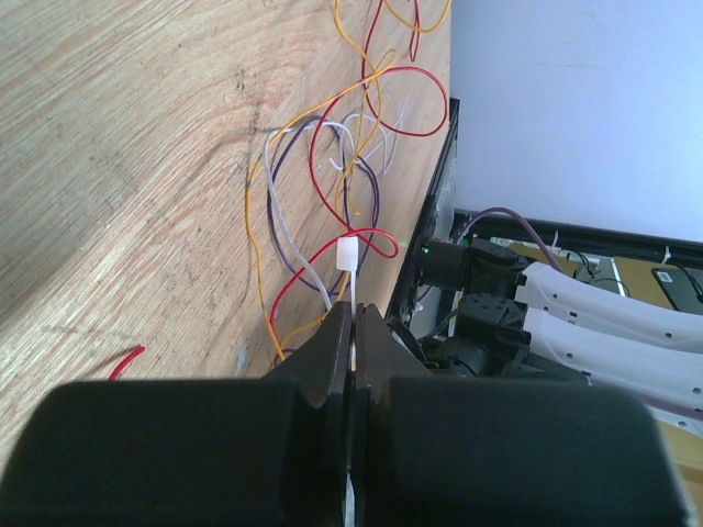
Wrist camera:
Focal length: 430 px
Let me check the distance from pixel <18, 410> to pixel <258, 129>. Report lengths in centimetres. Roughly is fine. Spell it out.
Fourteen centimetres

Need to know the nearer one: pixel <258, 129> or pixel <352, 87>.
Pixel <258, 129>

What's the distance to pixel <632, 217> from the camera position? Report lengths in centimetres. Roughly is fine. Spell it out.
Seventy-eight centimetres

